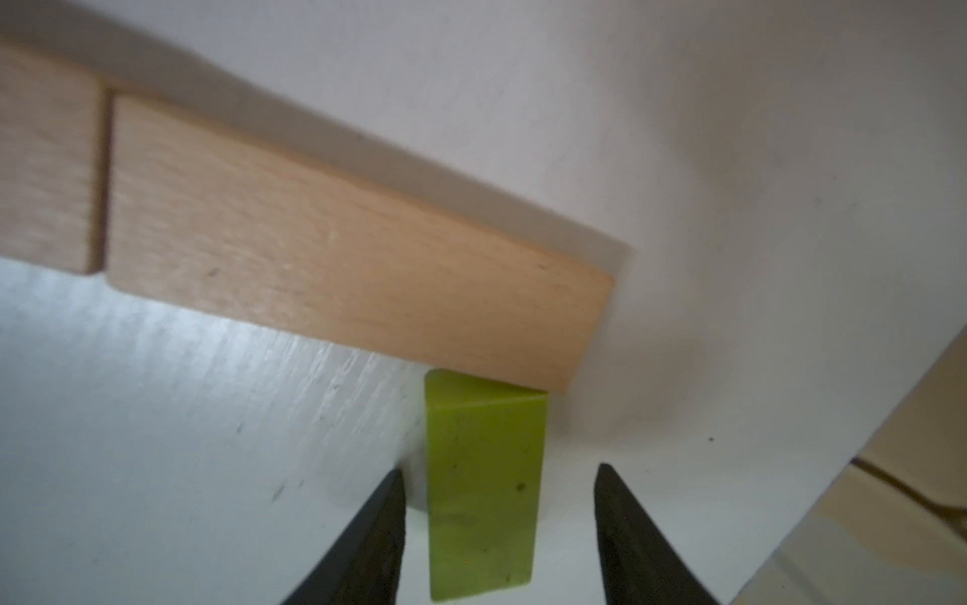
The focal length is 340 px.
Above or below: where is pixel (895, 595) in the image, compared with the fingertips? below
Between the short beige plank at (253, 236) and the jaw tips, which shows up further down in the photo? the jaw tips
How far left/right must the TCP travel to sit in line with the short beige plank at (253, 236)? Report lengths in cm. 4.3 centimetres to the left
